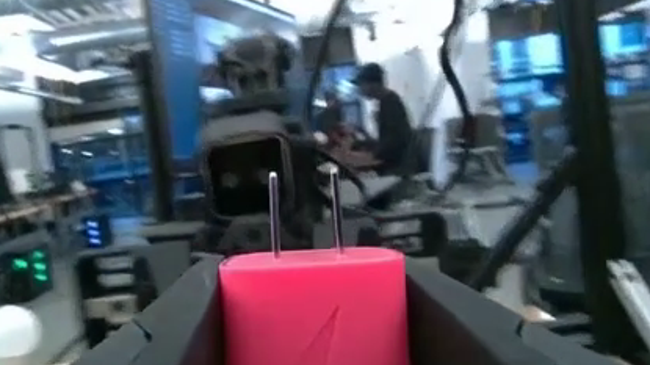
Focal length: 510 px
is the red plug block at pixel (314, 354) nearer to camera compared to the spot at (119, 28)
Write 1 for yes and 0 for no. 1
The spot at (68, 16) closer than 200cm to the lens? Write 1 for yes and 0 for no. 0
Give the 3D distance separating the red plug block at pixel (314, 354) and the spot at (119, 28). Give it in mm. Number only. 5553
